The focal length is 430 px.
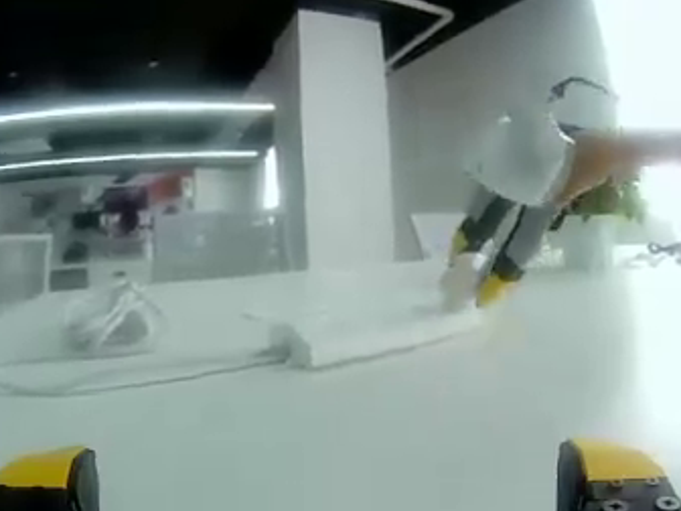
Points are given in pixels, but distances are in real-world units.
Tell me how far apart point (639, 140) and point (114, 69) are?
441.6 cm

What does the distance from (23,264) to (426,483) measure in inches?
79.04

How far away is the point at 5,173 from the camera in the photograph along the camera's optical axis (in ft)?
11.48

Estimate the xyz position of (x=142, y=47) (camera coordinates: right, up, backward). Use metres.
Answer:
(-1.757, 1.882, -3.248)

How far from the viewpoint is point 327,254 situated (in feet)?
10.85

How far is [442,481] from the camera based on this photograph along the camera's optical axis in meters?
0.18

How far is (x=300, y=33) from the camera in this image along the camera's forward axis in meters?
3.06

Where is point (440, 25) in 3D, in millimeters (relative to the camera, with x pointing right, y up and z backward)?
(825, 1829, -3020)

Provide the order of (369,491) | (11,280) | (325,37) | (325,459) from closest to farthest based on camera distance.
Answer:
(369,491)
(325,459)
(11,280)
(325,37)

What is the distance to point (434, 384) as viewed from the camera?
30.2cm

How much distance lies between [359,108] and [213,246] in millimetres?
2313

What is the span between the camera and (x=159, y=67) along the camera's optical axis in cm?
365.6

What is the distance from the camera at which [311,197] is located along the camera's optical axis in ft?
10.61

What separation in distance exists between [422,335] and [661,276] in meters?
0.62

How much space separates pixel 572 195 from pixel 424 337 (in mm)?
187

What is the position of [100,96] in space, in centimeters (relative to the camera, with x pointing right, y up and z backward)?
(-256.6, 172.4, -387.6)

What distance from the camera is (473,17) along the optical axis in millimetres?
2791

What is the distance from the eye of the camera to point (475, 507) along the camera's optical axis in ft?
0.51

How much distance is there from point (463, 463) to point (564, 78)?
2.70 m

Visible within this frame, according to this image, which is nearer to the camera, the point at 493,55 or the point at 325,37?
the point at 493,55

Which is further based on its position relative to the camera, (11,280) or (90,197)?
(90,197)

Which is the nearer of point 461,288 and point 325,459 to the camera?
point 325,459

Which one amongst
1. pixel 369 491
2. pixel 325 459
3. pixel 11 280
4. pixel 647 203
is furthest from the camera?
pixel 11 280
